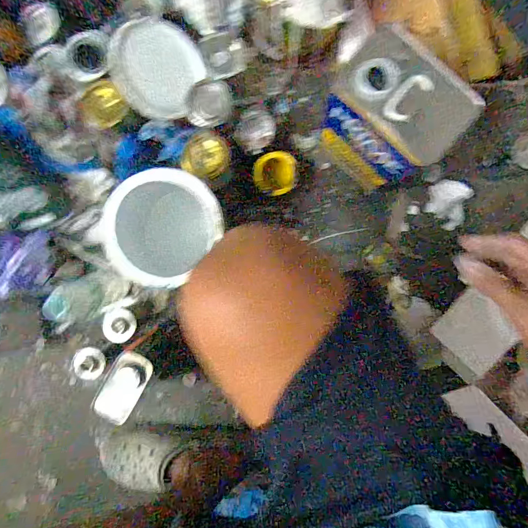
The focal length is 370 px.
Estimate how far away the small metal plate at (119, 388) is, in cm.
55.5
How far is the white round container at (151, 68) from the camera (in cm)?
60.1
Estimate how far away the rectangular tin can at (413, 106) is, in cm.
57.6
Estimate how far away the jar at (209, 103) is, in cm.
59.2
